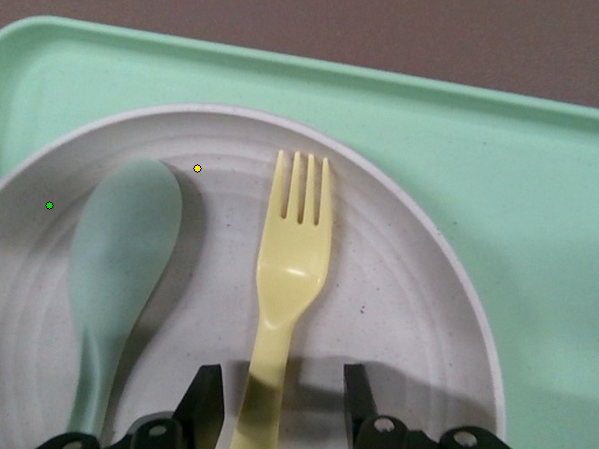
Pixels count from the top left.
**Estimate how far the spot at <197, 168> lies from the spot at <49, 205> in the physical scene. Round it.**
5 cm

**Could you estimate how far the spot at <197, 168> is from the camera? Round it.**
16 cm

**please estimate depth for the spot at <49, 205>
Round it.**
16 cm

